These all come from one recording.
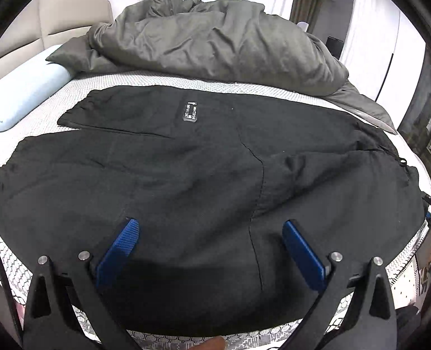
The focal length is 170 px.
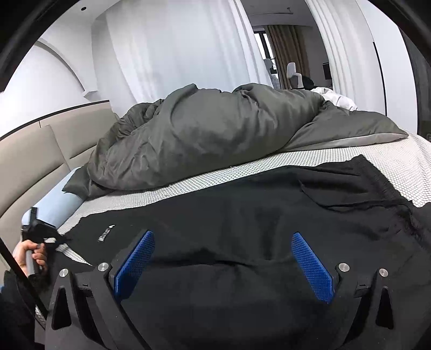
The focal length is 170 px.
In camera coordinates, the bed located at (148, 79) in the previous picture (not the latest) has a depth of 39 cm.
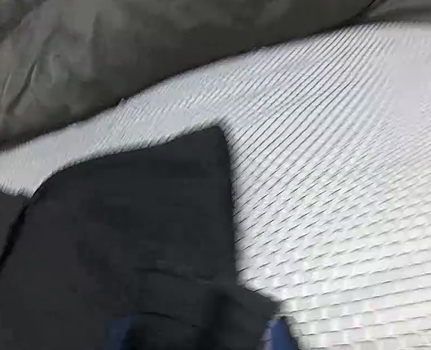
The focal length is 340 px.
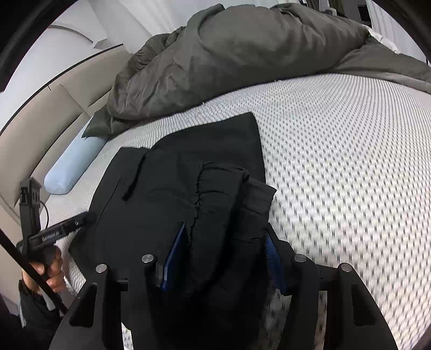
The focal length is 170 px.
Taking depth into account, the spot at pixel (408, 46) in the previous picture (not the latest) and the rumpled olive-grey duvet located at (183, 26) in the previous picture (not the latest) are 27 cm apart.
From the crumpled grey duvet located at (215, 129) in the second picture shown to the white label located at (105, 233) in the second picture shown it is 41 cm.
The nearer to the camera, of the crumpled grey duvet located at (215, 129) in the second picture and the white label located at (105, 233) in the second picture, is the white label.
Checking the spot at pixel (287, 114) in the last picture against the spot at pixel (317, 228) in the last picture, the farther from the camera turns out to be the spot at pixel (287, 114) in the last picture.
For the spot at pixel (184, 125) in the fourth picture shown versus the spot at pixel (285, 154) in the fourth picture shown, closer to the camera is the spot at pixel (285, 154) in the fourth picture shown.
